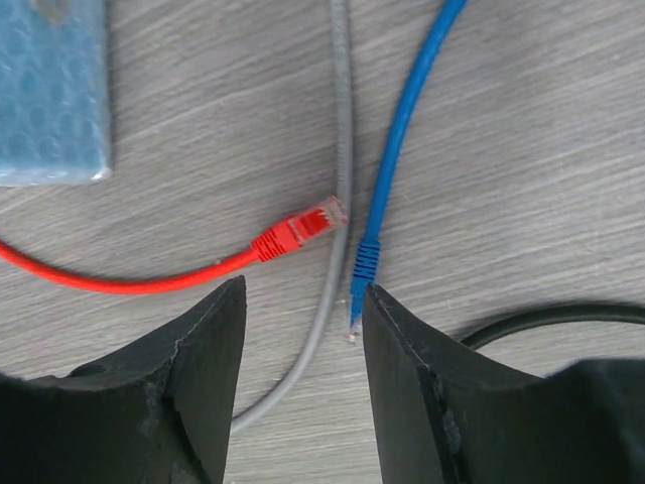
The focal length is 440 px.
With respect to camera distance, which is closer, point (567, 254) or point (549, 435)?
point (549, 435)

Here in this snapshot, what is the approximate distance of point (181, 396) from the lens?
0.259 feet

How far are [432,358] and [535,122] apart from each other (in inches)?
4.51

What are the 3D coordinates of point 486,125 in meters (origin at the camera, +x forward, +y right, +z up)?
(0.163, 0.061, 0.043)

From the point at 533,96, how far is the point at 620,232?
6.0 cm

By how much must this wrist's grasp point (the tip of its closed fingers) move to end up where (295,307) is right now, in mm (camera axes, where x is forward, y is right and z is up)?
(50, -4, -12)

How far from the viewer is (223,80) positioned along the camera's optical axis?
0.178 metres

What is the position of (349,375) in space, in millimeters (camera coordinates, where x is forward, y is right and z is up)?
(203, 12, -62)

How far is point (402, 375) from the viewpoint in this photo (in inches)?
3.32

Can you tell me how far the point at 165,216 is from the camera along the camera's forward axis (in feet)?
0.656

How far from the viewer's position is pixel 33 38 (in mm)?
143

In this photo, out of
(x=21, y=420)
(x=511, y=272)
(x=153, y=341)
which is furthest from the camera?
(x=511, y=272)

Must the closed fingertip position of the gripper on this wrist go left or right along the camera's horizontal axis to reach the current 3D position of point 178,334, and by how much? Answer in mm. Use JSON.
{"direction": "left", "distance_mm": 24}

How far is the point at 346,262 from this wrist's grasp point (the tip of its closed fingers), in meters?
0.044

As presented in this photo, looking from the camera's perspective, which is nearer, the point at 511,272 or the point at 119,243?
the point at 511,272

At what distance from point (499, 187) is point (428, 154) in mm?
29

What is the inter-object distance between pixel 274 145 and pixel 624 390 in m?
0.162

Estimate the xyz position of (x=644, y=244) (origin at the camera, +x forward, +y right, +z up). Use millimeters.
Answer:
(163, 119, -1)

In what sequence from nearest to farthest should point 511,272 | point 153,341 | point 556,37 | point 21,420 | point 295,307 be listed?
point 21,420 → point 153,341 → point 556,37 → point 511,272 → point 295,307

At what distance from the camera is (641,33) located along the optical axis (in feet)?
0.481

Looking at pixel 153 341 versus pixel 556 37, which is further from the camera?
pixel 556 37

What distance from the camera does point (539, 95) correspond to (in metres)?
0.157

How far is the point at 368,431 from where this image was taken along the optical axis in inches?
8.23

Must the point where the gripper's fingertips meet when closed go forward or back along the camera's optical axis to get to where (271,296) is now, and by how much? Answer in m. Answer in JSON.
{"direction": "forward", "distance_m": 0.051}

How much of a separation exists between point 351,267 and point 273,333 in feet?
0.166

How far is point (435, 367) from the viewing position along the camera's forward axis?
0.078 m

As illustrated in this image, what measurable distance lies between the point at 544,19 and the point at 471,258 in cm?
8.8
